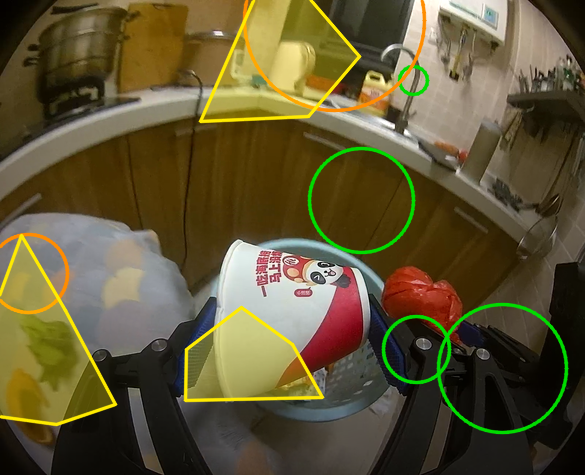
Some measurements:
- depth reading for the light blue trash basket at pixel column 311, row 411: 18.0 centimetres
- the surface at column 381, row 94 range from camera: 82.3 centimetres
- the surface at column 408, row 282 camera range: 15.0 centimetres
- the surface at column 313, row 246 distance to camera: 36.6 centimetres
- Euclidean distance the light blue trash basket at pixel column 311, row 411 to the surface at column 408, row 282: 16.0 centimetres
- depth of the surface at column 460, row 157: 79.3 centimetres
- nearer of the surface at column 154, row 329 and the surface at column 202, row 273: the surface at column 154, row 329
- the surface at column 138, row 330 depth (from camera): 15.4 centimetres
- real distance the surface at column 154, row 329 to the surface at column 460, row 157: 121.6 centimetres
